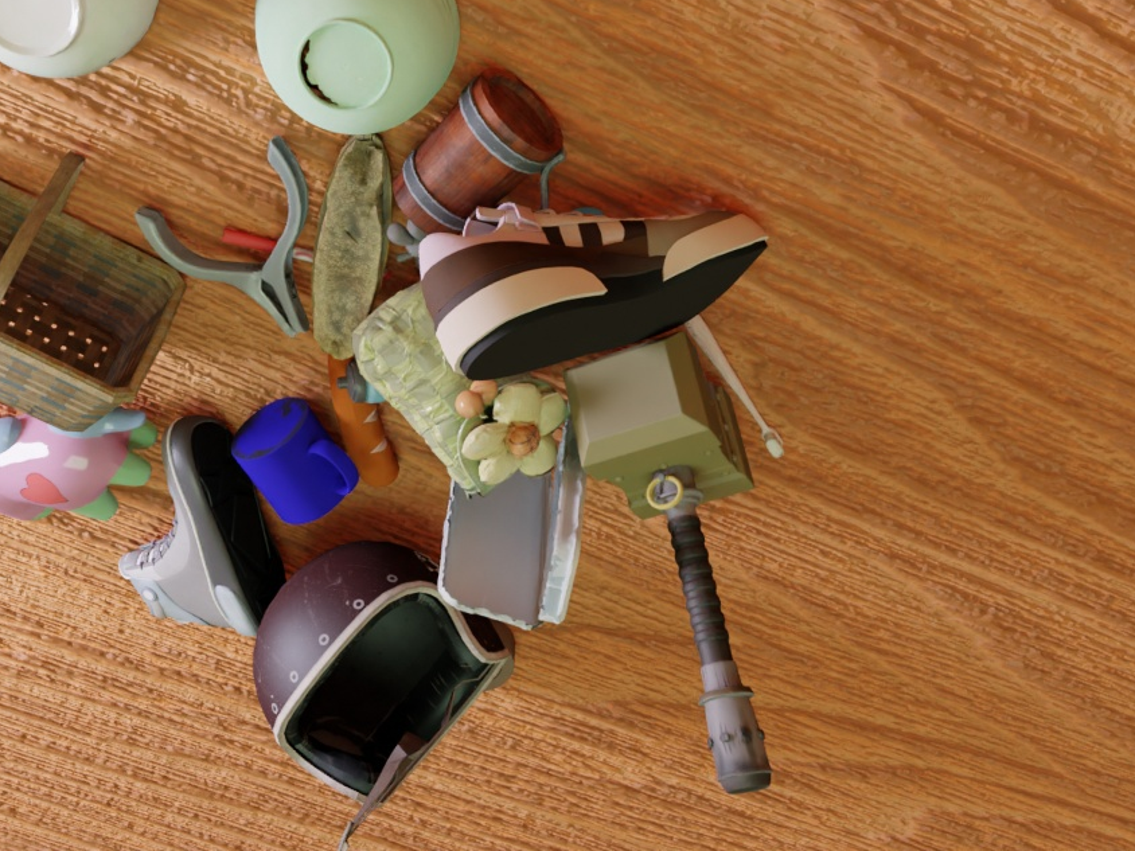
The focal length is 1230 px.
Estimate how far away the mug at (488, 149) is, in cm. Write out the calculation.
Edge pixels: (538, 94), (424, 232)
Physical size parallel to the image plane ≈ 13.3 cm
Size in the image = √((538 - 424)² + (232 - 94)²) = 179 px
Depth = focal length × physical size / size in the image = 1230 × 13.3 / 179 = 91.4 cm
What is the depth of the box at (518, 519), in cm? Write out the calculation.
Edge pixels: (570, 421), (551, 623)
Physical size parallel to the image plane ≈ 16.8 cm
Size in the image = √((570 - 551)² + (623 - 421)²) = 203 px
Depth = focal length × physical size / size in the image = 1230 × 16.8 / 203 = 101.8 cm
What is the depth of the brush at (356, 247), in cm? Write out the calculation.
Edge pixels: (365, 135), (337, 360)
Physical size parallel to the image plane ≈ 17.9 cm
Size in the image = √((365 - 337)² + (360 - 135)²) = 227 px
Depth = focal length × physical size / size in the image = 1230 × 17.9 / 227 = 97.0 cm
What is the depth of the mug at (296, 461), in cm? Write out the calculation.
Edge pixels: (255, 411), (331, 510)
Physical size parallel to the image plane ≈ 11.1 cm
Size in the image = √((331 - 255)² + (510 - 411)²) = 125 px
Depth = focal length × physical size / size in the image = 1230 × 11.1 / 125 = 109.2 cm
